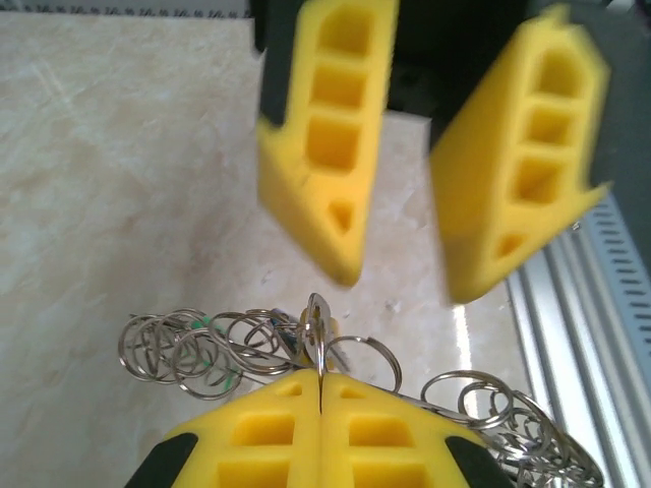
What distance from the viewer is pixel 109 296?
1.145ft

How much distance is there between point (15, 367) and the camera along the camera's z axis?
31.5 centimetres

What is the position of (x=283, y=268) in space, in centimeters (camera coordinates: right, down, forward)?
(-3.2, 2.0, 36.5)

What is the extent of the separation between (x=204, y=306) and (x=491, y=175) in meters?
0.299

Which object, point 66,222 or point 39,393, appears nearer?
point 39,393

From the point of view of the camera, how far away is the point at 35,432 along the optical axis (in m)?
0.289

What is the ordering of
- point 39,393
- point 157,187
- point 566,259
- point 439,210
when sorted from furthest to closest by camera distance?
point 157,187, point 566,259, point 39,393, point 439,210

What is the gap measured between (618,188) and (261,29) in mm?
447

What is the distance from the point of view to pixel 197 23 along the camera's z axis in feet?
1.947

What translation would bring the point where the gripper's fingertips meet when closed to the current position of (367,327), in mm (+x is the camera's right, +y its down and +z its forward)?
(40, 33, 240)

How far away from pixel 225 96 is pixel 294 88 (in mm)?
462

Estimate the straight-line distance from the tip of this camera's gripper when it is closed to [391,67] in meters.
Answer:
0.100

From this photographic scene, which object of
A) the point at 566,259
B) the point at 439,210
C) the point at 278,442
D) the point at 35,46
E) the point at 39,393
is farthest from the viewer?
the point at 35,46

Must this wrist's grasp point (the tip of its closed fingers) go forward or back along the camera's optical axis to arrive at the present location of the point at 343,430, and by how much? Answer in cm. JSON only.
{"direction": "back", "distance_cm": 2.8}

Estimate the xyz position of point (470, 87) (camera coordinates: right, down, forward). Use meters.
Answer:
(0.042, -0.044, 0.109)

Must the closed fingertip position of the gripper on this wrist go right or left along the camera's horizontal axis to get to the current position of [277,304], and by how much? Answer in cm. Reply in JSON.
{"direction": "left", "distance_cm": 3.7}

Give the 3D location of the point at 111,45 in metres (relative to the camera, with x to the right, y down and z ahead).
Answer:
(-0.294, -0.287, 0.562)

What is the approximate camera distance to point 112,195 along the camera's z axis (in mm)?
411

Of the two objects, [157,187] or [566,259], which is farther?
[157,187]

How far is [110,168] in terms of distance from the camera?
1.418 ft

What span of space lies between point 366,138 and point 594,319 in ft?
1.157

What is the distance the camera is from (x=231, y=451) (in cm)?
6.0

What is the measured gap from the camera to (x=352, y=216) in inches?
3.21

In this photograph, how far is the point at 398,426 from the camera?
0.071m

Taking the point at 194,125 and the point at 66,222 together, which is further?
the point at 194,125

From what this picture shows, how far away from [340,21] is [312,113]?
21mm

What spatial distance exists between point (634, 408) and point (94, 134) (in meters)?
0.583
